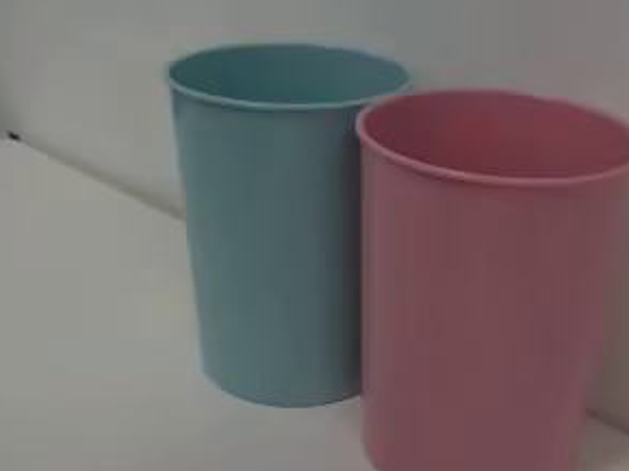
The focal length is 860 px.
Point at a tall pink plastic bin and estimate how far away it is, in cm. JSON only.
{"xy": [489, 263], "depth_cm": 44.2}
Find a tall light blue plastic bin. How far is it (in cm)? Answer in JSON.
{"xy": [267, 161], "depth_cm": 51.5}
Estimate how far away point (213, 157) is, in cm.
52.5
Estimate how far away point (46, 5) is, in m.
0.909
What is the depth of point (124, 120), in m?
0.897
